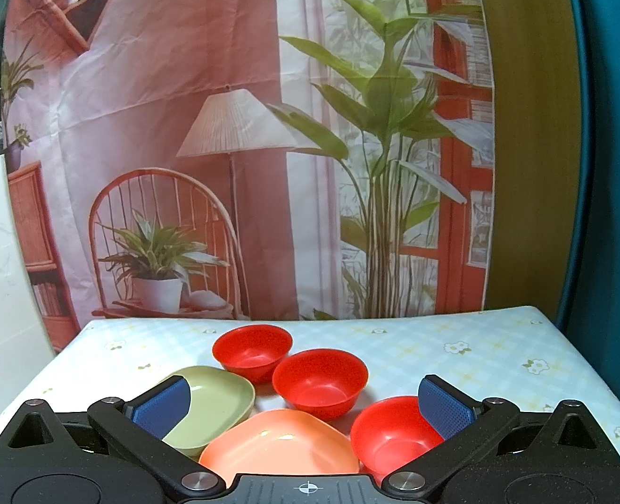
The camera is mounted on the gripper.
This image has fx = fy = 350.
Question: Depth to the surface at (336, 81), please. Answer in millimetres. No need to be exact. Number only.
Answer: 589

Question: How far from the camera would you say the surface at (63, 187) is? Answer in millimetres. No need to be exact. Number only.
Answer: 727

Question: depth of the surface at (350, 317)
Answer in millimetres. No need to be exact. Number only.
Answer: 730

Question: how far away is the surface at (350, 317) from the surface at (471, 178)
Answer in millimetres. No need to be exact. Number only.
Answer: 375

Question: Check whether the distance from the camera to the surface at (530, 360) is below 300 millimeters. Answer yes or no.
Answer: No.

Question: Based on this photo, what's the distance between the surface at (530, 360) and the surface at (28, 194)? Answer in millimetres. No need to be exact. Number only.
Answer: 1207

Question: Tell me the distance from the viewpoint to the surface at (28, 194). Answer in millimetres. No need to be exact. Number only.
Answer: 742

Question: What is the depth value of the surface at (462, 20)? Answer in millimetres. No need to be exact. Number only.
Answer: 510

